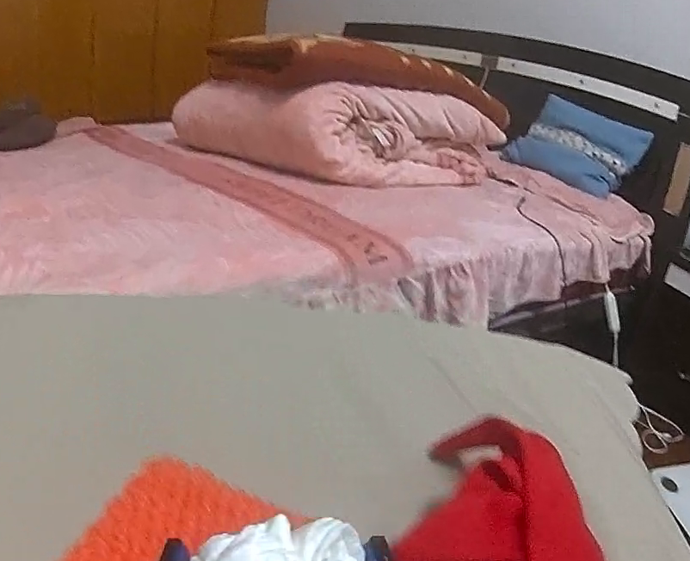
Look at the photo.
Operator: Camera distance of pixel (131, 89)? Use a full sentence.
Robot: Measured from the camera, pixel (131, 89) is 2.90 m away.
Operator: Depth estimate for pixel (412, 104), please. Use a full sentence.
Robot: Pixel (412, 104) lies at roughly 1.19 m from the camera.
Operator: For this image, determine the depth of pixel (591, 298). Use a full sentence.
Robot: Along the camera's viewing axis, pixel (591, 298) is 1.31 m out.
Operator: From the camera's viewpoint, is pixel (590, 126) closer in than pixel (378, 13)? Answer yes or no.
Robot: Yes.
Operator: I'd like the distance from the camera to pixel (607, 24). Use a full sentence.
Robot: Along the camera's viewing axis, pixel (607, 24) is 1.68 m out.
